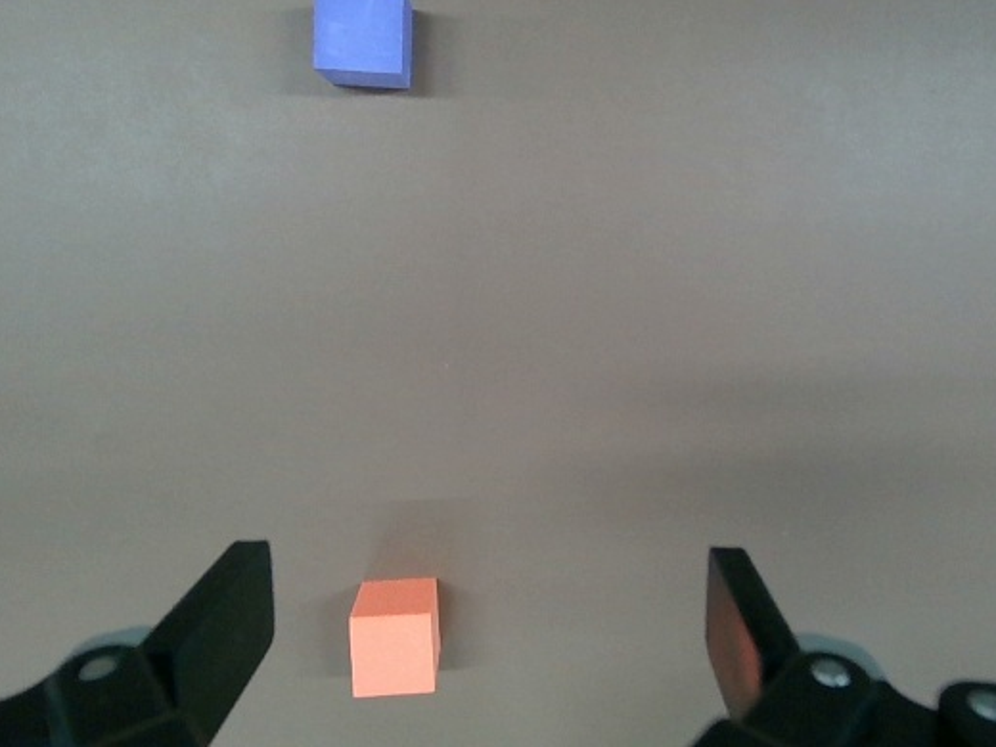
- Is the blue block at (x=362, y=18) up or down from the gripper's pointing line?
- The gripper should go up.
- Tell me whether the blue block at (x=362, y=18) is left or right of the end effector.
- That's left.
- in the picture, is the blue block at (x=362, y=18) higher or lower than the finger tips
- The blue block at (x=362, y=18) is higher in the picture.
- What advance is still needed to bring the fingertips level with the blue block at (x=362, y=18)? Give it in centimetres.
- Roughly 35.9 centimetres ahead of the tips.
